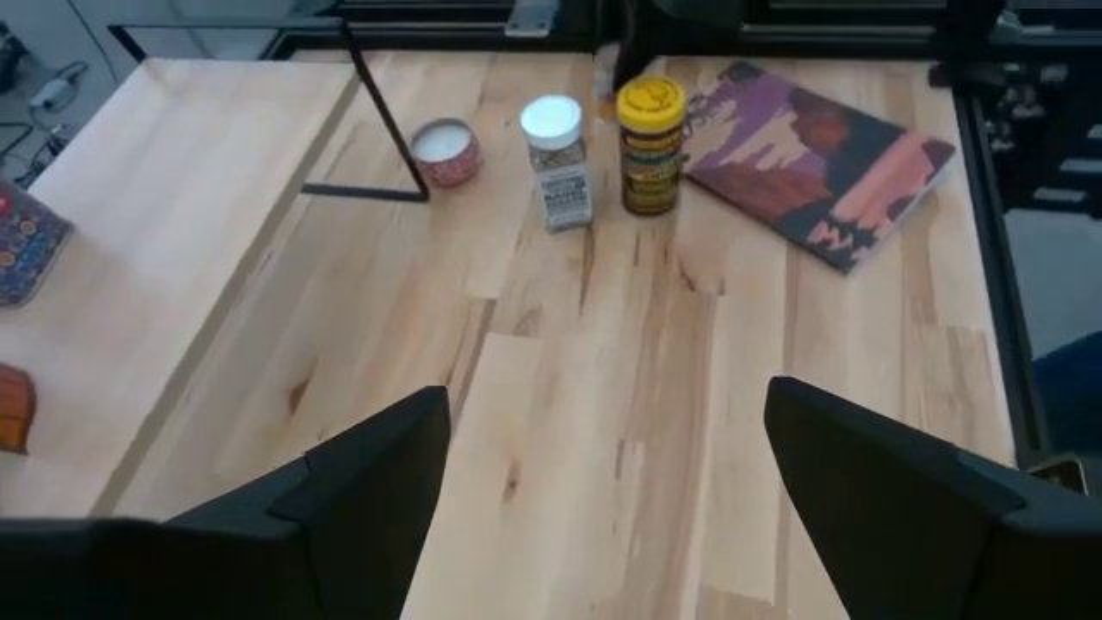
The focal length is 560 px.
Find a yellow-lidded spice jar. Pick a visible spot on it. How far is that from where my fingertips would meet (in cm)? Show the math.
Where the fingertips would meet: at (607, 412), depth ≈ 11.0 cm
Yellow-lidded spice jar: at (651, 95), depth ≈ 39.7 cm
Forward = object depth - fingertip depth = 39.7 - 11.0 = 28.7 cm
Right of the fingertips ≈ 5.8 cm
Down from the fingertips ≈ -17.6 cm
Distance = √(forward² + right² + down²) = √(28.7² + 5.8² + (-17.6)²) = 34.2 cm
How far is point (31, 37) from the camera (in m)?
2.25
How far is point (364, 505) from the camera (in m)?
0.07
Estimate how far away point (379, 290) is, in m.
0.48
